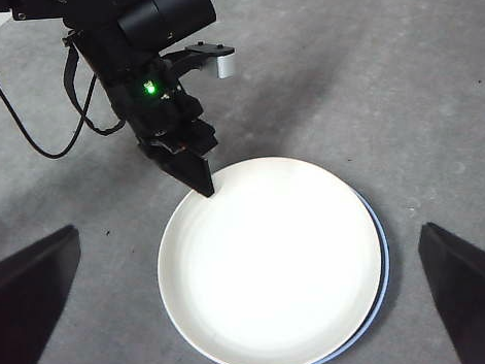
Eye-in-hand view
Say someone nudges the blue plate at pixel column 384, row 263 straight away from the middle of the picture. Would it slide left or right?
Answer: right
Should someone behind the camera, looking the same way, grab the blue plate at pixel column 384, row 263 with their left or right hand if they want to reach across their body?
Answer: left
